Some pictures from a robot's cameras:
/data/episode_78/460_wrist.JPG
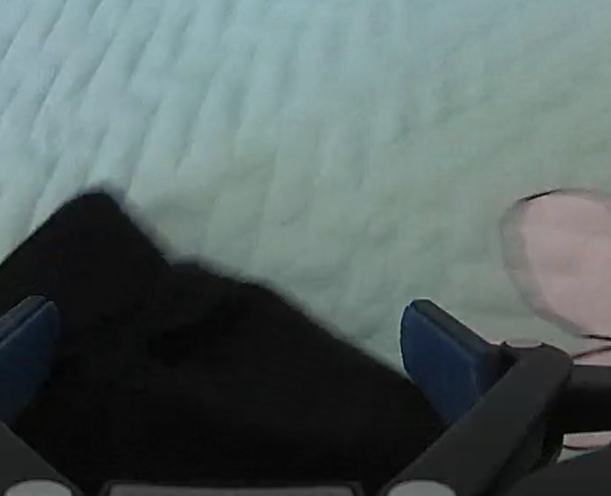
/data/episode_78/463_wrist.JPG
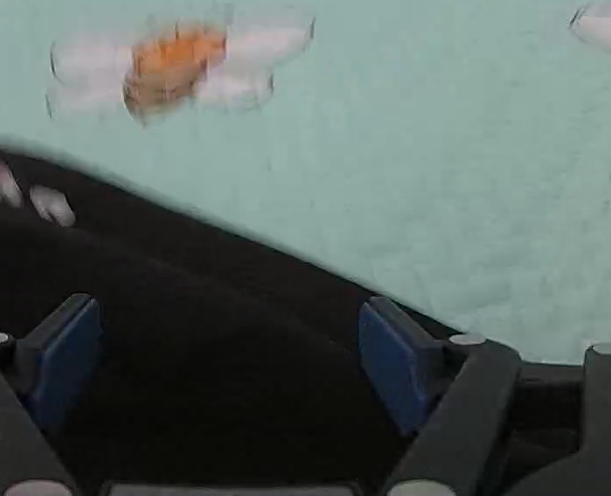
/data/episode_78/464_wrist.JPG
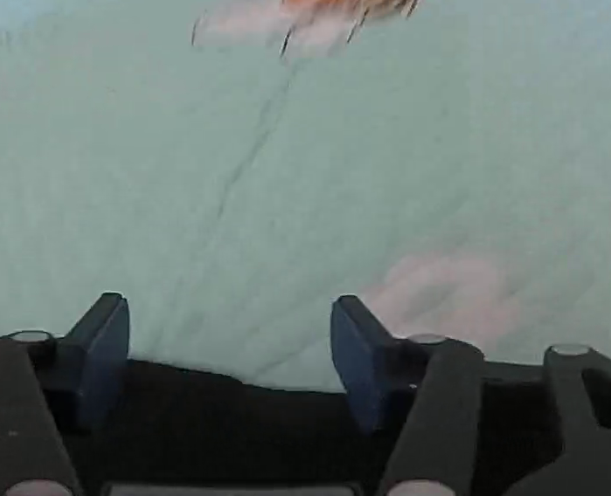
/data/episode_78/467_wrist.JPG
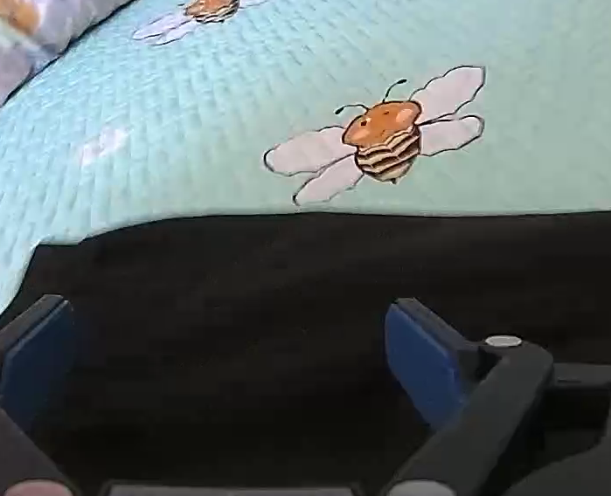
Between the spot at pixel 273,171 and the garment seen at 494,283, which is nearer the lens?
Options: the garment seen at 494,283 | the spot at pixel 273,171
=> the garment seen at 494,283
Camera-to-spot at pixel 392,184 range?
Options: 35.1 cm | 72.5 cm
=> 35.1 cm
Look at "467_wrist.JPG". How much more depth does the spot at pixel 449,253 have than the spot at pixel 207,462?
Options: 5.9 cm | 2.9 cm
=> 5.9 cm
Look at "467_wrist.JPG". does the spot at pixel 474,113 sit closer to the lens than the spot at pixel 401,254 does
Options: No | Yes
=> No
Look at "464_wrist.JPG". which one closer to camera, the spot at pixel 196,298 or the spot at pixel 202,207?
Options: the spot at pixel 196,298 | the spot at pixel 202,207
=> the spot at pixel 196,298
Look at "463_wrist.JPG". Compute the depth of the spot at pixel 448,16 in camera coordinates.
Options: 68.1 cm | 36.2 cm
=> 36.2 cm
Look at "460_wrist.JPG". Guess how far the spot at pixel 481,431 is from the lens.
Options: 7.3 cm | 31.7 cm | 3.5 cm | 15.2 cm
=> 7.3 cm
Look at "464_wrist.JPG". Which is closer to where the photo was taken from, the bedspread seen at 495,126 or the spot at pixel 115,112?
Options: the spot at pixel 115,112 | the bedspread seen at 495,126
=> the bedspread seen at 495,126
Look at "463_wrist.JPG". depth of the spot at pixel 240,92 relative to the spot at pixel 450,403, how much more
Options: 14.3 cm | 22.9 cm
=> 22.9 cm
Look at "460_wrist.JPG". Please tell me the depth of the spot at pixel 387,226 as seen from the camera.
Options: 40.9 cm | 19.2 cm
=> 19.2 cm
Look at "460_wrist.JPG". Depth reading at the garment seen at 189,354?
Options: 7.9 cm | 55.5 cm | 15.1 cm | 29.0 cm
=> 15.1 cm
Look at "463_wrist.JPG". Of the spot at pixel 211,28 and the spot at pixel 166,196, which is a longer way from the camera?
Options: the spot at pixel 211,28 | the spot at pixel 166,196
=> the spot at pixel 211,28
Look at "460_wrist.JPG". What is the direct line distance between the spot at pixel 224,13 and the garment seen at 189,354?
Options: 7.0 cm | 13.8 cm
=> 13.8 cm
